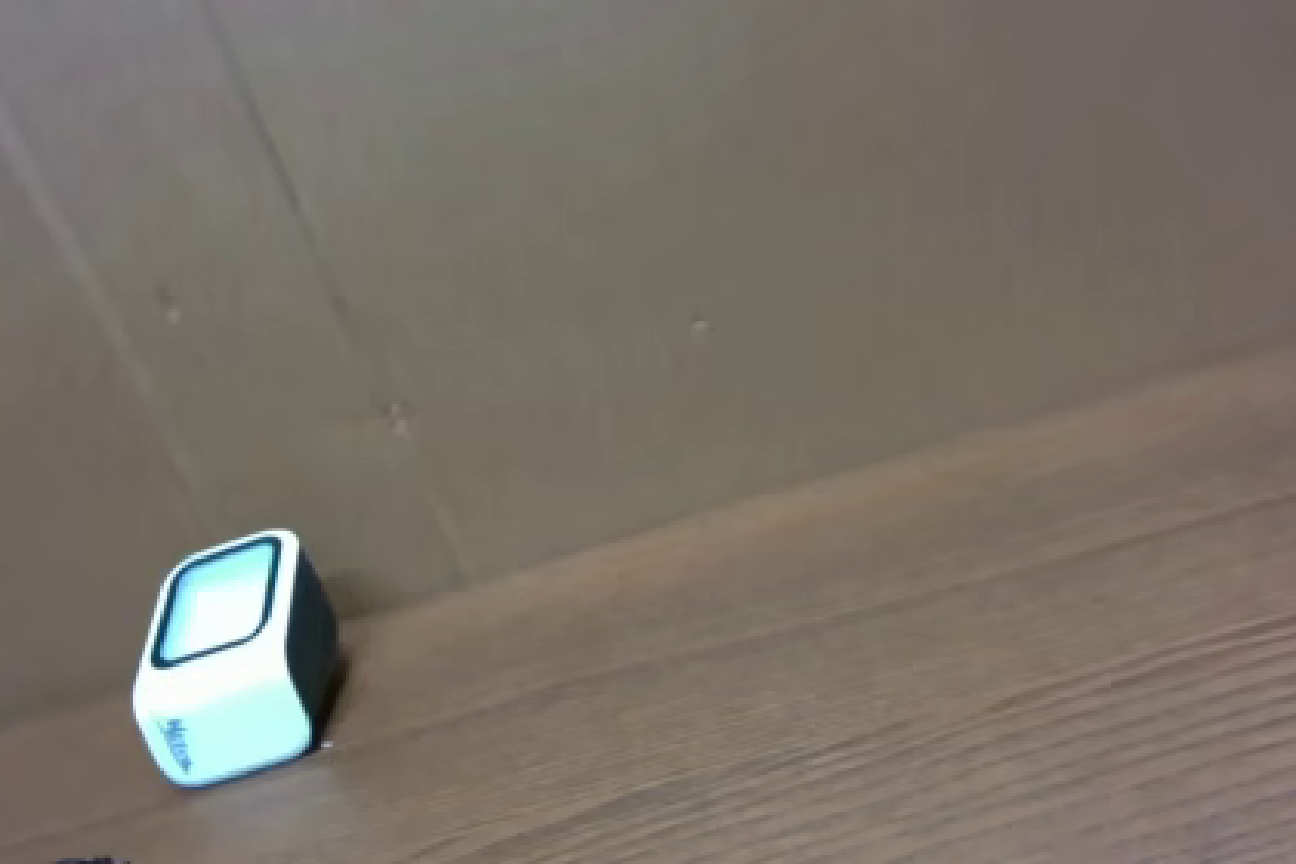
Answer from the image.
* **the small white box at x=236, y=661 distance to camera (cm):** 51
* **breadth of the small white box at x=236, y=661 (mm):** 112
